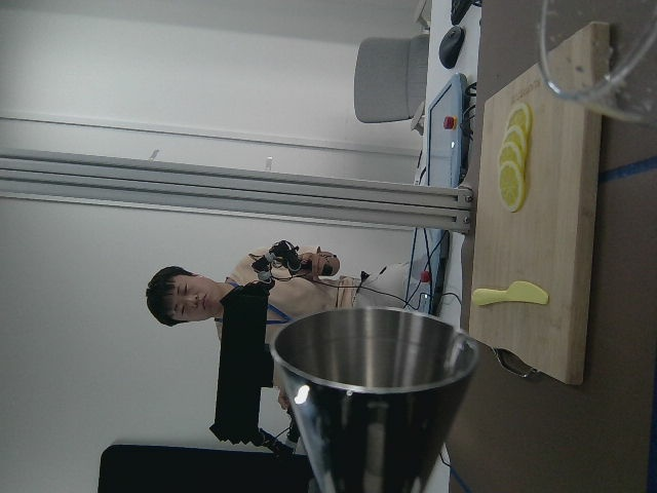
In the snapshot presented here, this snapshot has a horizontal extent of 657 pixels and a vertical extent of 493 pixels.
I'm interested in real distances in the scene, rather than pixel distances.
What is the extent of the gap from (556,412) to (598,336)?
0.101 meters

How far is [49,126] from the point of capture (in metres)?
2.566

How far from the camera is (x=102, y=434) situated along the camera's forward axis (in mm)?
2498

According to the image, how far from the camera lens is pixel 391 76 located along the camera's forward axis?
2266 mm

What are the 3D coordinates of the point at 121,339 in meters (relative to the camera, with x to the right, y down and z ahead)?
(-1.102, 0.480, 2.538)

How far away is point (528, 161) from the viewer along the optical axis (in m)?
0.523

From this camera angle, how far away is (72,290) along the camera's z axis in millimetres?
2534

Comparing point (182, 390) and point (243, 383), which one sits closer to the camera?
point (243, 383)

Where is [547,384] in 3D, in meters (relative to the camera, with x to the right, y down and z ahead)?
(0.222, 0.138, 0.484)

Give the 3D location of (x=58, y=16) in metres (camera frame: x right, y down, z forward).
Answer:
(-1.485, -1.273, 2.601)

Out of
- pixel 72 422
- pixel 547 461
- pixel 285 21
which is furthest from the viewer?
pixel 285 21

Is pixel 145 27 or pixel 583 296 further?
pixel 145 27

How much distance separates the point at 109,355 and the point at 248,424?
1.542 meters

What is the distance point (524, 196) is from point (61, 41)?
9.430 feet

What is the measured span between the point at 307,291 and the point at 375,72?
1111 mm

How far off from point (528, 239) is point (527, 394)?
0.170 meters

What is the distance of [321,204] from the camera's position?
27.38 inches

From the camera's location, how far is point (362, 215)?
0.701 meters

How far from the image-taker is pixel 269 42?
8.830ft

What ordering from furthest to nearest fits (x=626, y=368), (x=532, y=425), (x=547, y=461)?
1. (x=532, y=425)
2. (x=547, y=461)
3. (x=626, y=368)

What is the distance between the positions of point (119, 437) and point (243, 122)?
5.931 feet

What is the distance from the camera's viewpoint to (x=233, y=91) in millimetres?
2658

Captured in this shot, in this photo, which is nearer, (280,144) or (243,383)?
(243,383)
